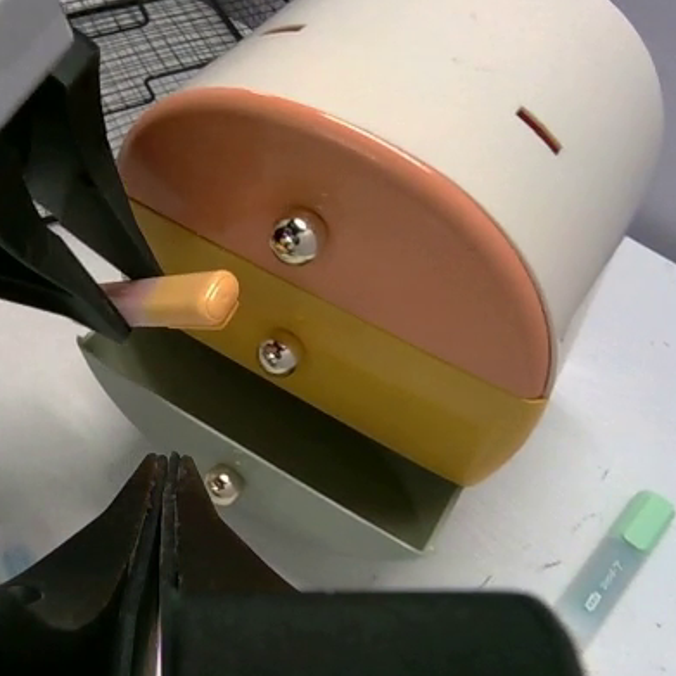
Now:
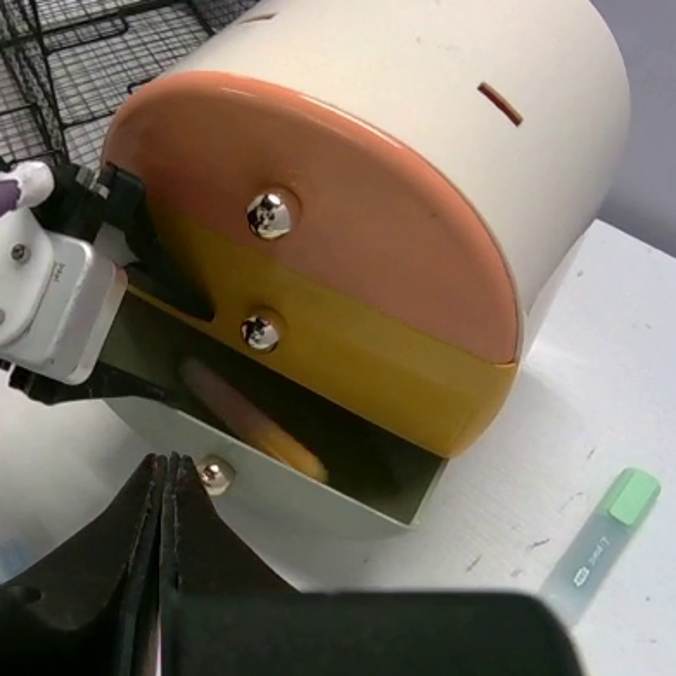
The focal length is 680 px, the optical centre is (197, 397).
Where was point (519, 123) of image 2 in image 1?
[558, 151]
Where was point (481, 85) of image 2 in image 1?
[520, 111]
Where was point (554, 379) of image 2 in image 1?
[568, 398]
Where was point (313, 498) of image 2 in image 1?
[325, 517]
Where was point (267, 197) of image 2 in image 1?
[292, 222]
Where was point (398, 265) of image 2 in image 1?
[426, 295]
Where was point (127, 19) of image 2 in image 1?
[145, 9]
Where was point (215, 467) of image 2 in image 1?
[224, 477]
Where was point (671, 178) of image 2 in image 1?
out of view
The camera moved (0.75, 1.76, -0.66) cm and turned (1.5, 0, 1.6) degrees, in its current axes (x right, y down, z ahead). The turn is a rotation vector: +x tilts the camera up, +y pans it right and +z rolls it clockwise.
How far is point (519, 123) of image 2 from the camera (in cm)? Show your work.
In image 1: (558, 151)
Lens distortion: small
Without the rotation = (558, 151) rotated by (-1.5, 0, -1.6) degrees = (548, 161)
Shift in y = 161 − 123 = 38 px
Pixels from centre = 161 − 397 = -236 px
Depth = (focal length × move down − pixels from centre × move ahead) ÷ shift = (680 × 1.76 − (-236) × (-0.66)) ÷ 38 = (1196.8 − 155.76) ÷ 38 = 1041.04 ÷ 38 = 27.4 cm
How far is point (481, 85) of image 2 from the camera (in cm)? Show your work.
In image 1: (520, 111)
Lens distortion: small
Without the rotation = (520, 111) rotated by (-1.5, 0, -1.6) degrees = (509, 123)
Shift in y = 123 − 85 = 38 px
Pixels from centre = 123 − 397 = -274 px
Depth = (focal length × move down − pixels from centre × move ahead) ÷ shift = (680 × 1.76 − (-274) × (-0.66)) ÷ 38 = (1196.8 − 180.84) ÷ 38 = 1015.96 ÷ 38 = 26.7 cm
